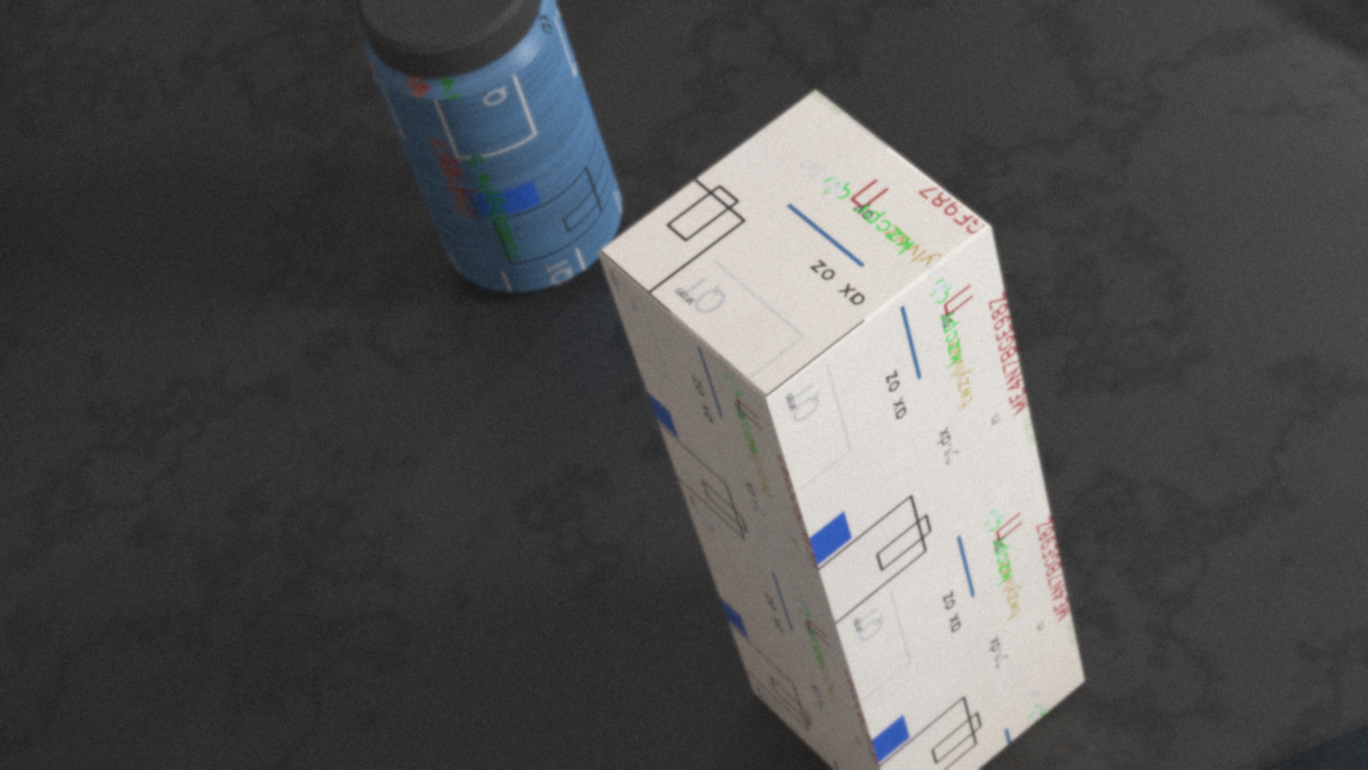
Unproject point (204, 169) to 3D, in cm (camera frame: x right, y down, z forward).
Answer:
(-16.8, -7.6, 115.0)

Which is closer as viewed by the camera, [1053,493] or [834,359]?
[834,359]

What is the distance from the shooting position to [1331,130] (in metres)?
1.055

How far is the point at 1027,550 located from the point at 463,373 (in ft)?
0.821

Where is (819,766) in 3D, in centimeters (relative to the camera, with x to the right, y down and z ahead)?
(3.9, 11.1, 95.0)

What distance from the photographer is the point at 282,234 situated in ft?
3.684

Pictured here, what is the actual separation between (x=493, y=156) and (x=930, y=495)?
24.3 cm

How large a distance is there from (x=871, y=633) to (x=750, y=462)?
7.1 cm

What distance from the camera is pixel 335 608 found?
1021 mm

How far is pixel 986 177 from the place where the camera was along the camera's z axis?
1.073m

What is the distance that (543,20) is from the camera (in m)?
1.012

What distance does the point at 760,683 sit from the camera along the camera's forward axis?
3.135 ft

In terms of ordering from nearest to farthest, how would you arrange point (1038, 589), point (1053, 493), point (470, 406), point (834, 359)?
point (834, 359) → point (1038, 589) → point (1053, 493) → point (470, 406)

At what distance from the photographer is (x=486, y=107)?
1.008m

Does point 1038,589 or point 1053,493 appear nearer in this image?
point 1038,589

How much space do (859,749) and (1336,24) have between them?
0.326 m

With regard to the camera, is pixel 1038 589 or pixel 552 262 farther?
pixel 552 262

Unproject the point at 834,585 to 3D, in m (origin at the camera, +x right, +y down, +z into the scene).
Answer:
(0.038, 0.051, 0.835)

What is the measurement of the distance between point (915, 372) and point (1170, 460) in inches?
8.22

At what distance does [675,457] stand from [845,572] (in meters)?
0.064

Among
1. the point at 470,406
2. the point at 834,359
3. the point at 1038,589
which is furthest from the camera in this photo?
the point at 470,406

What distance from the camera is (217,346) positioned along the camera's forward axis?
1.098 m

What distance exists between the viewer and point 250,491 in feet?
3.467
